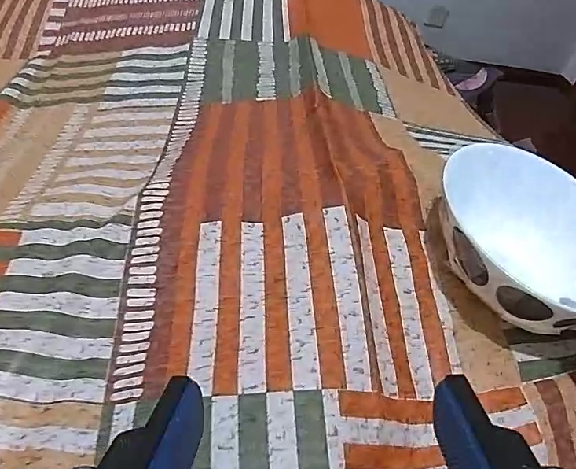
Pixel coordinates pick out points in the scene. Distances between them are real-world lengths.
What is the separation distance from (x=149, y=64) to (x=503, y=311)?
0.407 meters

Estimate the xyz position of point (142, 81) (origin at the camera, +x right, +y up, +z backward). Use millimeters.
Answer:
(-144, 151, -445)

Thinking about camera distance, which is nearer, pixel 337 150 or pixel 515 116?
pixel 337 150

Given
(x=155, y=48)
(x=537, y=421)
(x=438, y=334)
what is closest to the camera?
(x=537, y=421)

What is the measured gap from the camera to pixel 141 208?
28.7 cm

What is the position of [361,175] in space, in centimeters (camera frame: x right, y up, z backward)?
(4.8, 3.9, -31.3)

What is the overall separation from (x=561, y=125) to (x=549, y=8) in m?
0.519

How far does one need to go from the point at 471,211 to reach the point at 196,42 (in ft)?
1.153

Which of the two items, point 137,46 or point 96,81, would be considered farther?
point 137,46

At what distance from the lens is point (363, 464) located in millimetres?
190

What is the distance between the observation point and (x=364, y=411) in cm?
20.2

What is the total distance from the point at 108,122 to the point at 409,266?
28.1 centimetres

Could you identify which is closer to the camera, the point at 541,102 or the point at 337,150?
the point at 337,150

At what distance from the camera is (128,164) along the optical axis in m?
0.341

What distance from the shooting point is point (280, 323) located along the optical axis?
23.0cm

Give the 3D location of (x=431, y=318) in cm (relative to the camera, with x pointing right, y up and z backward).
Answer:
(8.0, -4.7, -25.9)

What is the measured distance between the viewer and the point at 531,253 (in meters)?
0.301

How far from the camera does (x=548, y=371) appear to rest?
0.238m

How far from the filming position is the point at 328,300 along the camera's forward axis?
237mm

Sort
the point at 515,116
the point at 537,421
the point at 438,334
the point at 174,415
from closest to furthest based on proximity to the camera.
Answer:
1. the point at 174,415
2. the point at 537,421
3. the point at 438,334
4. the point at 515,116

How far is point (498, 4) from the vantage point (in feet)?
5.317

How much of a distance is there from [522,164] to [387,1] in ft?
4.684

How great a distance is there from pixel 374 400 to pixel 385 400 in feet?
0.033
